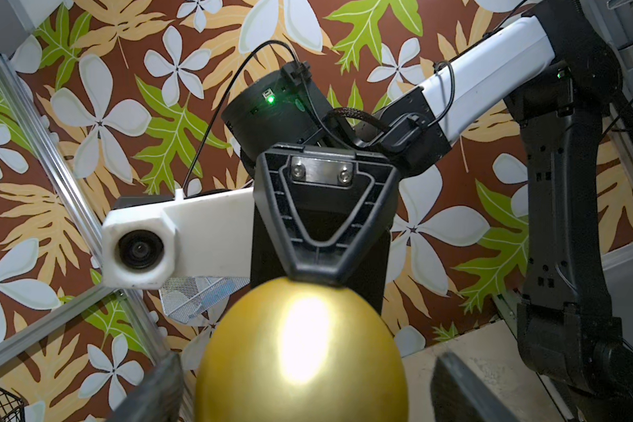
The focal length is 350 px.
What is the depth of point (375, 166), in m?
0.154
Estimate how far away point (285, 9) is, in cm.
64.6
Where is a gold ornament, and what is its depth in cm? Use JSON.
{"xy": [303, 386], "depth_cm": 8.0}
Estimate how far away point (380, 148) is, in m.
0.258
